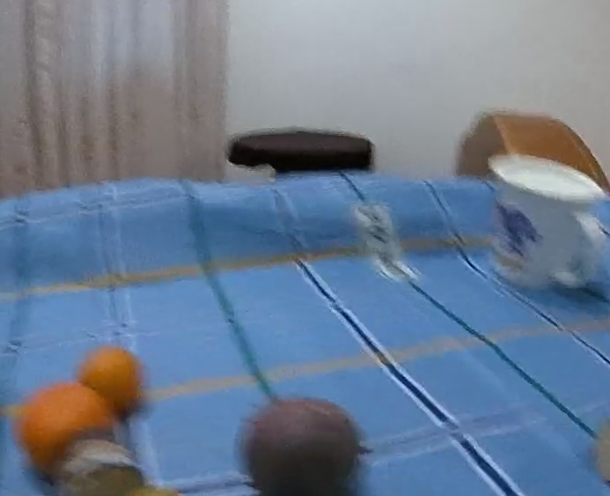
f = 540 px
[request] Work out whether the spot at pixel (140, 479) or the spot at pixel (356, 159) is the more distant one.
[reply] the spot at pixel (356, 159)
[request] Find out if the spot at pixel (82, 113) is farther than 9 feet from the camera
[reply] no
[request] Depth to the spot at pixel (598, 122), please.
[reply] about 7.5 feet
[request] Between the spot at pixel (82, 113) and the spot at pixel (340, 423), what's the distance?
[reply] about 5.5 feet
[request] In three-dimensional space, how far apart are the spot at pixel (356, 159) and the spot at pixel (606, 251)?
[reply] about 5.6 feet
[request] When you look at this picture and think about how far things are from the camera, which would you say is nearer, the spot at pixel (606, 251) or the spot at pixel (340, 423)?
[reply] the spot at pixel (340, 423)
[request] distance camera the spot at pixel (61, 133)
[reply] about 5.0 feet
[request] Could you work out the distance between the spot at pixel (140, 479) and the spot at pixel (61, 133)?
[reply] about 5.1 feet
